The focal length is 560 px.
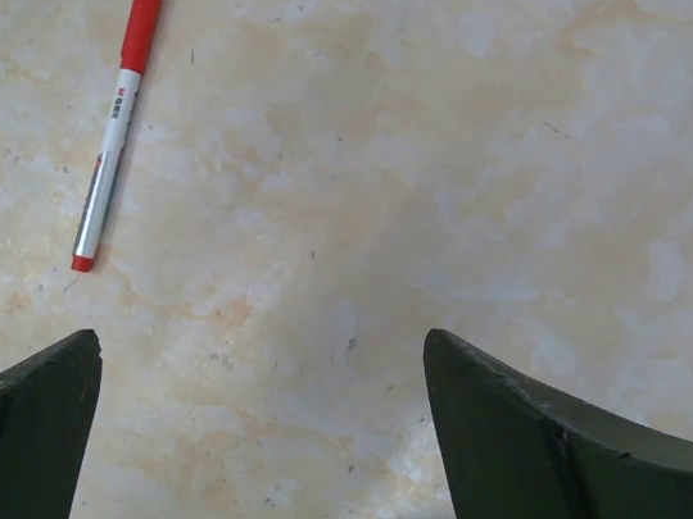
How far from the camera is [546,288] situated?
0.826 ft

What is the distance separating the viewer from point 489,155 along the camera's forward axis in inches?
10.07

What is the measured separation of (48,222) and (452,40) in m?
0.21

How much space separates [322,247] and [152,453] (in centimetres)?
12.8

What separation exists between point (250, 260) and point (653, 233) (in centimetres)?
17.5

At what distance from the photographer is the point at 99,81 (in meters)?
0.27

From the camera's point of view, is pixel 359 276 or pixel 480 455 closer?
pixel 480 455

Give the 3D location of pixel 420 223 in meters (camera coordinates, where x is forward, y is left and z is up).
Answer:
(0.256, -0.032, 0.016)

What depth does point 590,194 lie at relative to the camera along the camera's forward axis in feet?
0.83

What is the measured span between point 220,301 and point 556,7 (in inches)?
7.90

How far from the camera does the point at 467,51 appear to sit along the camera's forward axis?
25.9 centimetres

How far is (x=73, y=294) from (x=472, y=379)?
216 millimetres

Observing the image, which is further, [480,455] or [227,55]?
[227,55]

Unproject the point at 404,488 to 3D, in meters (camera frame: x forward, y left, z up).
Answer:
(0.250, -0.025, -0.102)

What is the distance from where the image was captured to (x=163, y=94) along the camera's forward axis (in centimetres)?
26.4

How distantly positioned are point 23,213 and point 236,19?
14.4 centimetres

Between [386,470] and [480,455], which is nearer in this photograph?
[480,455]

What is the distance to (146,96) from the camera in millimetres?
265

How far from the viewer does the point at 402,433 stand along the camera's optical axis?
0.25 meters

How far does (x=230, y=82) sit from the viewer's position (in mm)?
263

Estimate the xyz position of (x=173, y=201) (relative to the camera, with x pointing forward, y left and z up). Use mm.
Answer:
(261, 84, 28)
